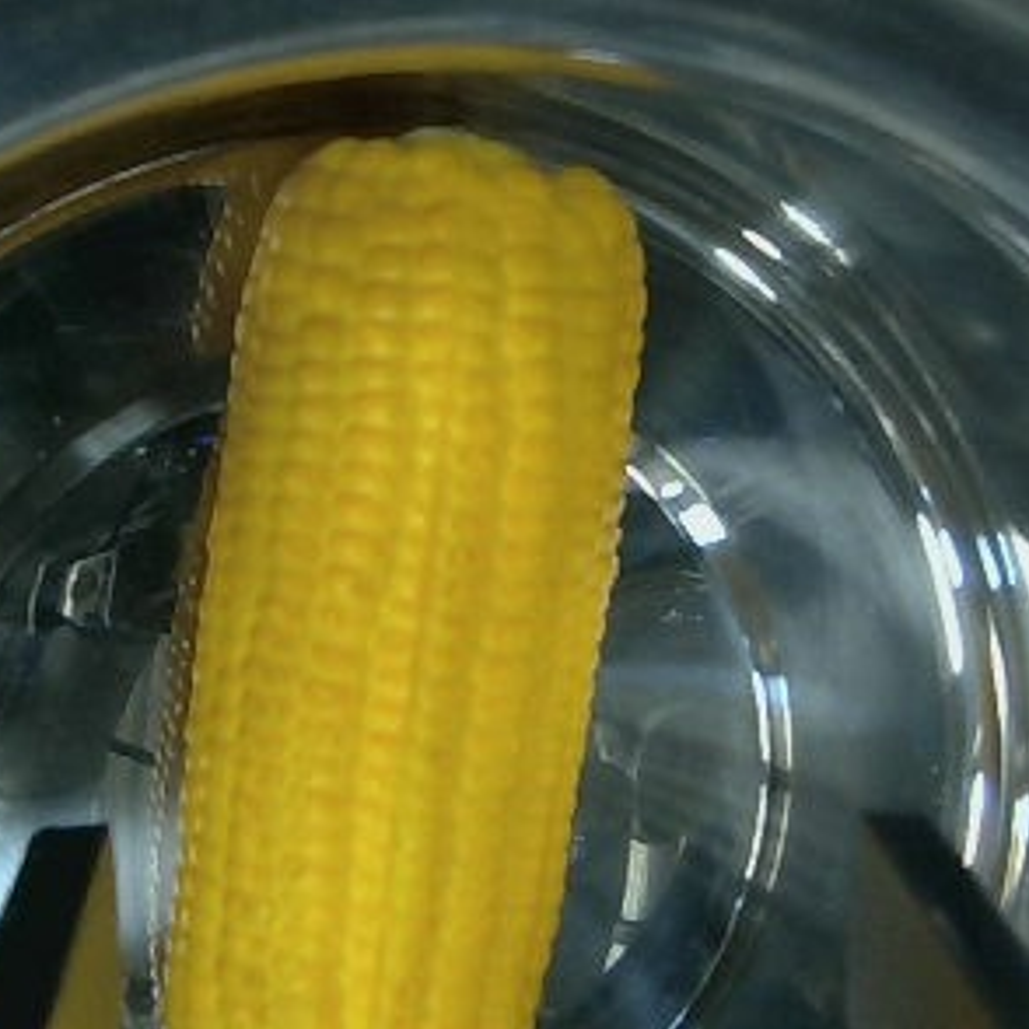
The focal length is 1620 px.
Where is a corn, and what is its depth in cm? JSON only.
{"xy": [414, 533], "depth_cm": 18.4}
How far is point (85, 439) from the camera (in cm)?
23.0
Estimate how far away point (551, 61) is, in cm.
15.8
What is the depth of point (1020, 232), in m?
0.173
